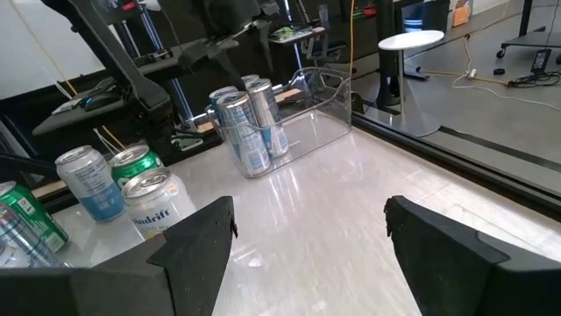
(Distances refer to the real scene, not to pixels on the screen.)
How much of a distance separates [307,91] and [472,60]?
11.328 feet

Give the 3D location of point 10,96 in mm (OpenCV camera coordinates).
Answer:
(-2261, -508, 2310)

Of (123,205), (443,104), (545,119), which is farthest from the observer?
(443,104)

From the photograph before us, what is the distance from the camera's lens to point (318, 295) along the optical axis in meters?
0.28

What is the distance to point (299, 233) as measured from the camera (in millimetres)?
361

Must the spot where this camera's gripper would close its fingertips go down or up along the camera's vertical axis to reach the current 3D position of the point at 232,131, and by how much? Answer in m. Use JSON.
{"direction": "up", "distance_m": 0.063}

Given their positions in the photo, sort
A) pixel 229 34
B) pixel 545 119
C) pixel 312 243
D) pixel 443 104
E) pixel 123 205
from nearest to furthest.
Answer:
pixel 312 243 → pixel 229 34 → pixel 123 205 → pixel 545 119 → pixel 443 104

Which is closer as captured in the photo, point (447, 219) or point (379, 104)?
point (447, 219)

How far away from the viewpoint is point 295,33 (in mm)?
2438

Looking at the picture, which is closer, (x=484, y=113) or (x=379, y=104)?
(x=484, y=113)

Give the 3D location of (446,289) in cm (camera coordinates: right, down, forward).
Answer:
(4.0, 3.3, 7.2)

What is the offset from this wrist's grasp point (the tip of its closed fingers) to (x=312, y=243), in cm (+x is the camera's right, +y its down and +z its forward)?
(2.0, 8.2, 23.3)

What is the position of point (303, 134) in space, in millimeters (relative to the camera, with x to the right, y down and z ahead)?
(30, -44, 511)

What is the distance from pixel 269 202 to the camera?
0.43m

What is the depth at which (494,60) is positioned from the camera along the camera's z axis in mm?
3056

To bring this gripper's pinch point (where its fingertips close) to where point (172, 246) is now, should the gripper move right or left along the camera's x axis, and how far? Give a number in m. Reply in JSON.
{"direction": "left", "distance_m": 0.037}

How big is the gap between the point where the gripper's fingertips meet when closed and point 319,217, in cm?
27.7

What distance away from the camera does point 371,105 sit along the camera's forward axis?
111.22 inches

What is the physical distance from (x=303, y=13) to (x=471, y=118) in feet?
6.41

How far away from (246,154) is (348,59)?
338.2 centimetres

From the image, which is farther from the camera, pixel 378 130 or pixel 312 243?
pixel 378 130

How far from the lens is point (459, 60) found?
10.863 ft

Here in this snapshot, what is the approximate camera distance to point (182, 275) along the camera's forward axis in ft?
0.21

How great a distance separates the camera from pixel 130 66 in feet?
1.79

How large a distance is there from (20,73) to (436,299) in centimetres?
314.2

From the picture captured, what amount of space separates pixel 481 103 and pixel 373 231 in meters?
2.62

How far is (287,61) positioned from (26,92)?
220.8 cm
